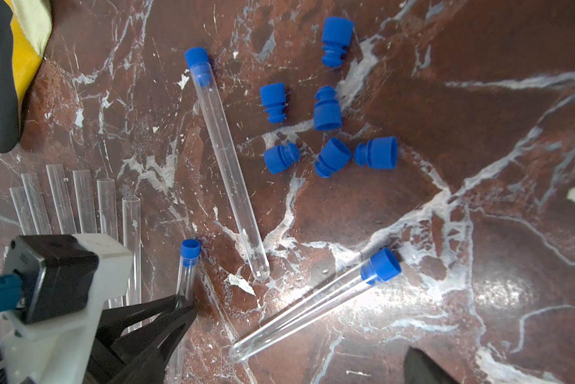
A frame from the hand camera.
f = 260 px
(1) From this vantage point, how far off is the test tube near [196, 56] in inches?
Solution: 7.1 in
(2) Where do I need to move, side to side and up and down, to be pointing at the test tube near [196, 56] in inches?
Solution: left: 2.4 in, then up: 3.8 in
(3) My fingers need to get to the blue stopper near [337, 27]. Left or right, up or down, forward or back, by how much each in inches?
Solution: right: 1.1 in, then up: 4.2 in, then forward: 3.9 in
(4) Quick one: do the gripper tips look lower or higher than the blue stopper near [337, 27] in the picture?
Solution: lower
